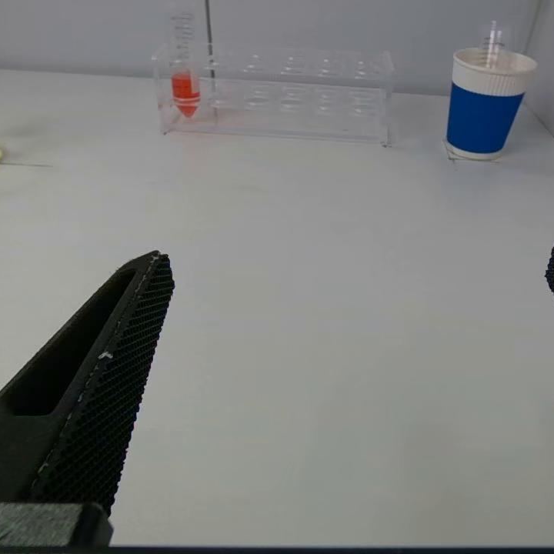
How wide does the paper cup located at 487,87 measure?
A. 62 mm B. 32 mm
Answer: A
